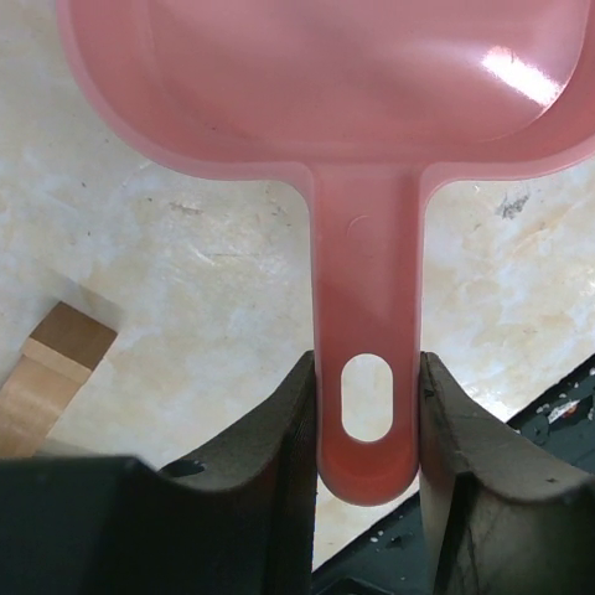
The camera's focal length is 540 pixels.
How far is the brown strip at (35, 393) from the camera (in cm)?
20.2
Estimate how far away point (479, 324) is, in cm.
22.0
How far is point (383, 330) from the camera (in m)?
0.131
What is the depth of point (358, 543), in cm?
29.4
